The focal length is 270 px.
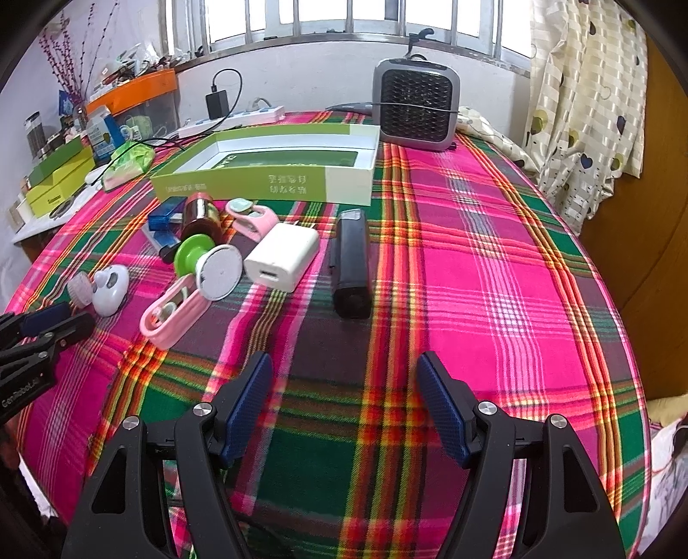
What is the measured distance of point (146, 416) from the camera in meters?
0.098

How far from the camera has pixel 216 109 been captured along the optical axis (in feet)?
1.451

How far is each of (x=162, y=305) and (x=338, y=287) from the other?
10.4cm

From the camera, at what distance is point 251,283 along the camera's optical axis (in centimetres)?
16.0

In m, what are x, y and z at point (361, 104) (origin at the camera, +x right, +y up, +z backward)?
(0.043, 0.398, -0.470)

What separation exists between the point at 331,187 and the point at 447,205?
106mm

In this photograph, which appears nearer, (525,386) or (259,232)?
(525,386)

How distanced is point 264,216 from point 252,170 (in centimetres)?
6.2

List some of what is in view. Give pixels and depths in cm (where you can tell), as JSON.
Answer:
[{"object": "curtain", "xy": [580, 108]}, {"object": "white charger", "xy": [281, 256], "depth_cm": 14.7}, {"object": "black bar", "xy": [350, 262], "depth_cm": 13.4}, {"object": "open green box", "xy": [275, 170], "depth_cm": 20.0}, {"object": "grey fan heater", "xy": [415, 109], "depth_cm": 27.8}]

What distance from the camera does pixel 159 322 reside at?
124mm

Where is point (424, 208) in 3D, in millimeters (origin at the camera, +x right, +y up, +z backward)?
(71, 70, -215)

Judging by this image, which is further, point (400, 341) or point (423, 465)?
point (400, 341)

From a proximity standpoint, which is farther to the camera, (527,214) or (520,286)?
(527,214)

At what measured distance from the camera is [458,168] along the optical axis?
0.286 metres

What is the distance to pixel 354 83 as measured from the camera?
0.549 m

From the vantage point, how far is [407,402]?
0.362 feet

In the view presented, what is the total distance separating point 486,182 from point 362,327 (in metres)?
0.251

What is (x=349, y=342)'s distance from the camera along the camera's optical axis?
13.2 centimetres
